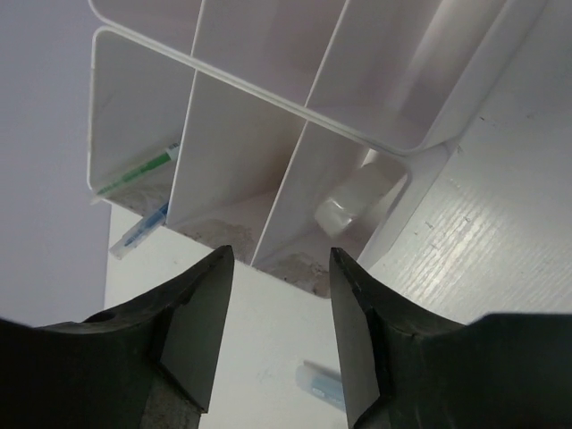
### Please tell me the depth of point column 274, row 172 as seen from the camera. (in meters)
0.262 meters

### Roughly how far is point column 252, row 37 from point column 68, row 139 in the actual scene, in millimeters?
326 millimeters

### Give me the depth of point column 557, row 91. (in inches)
6.7 inches

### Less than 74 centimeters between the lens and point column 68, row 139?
yes

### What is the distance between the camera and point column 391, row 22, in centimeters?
16.2 centimeters

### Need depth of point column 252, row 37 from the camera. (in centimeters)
16.6 centimeters

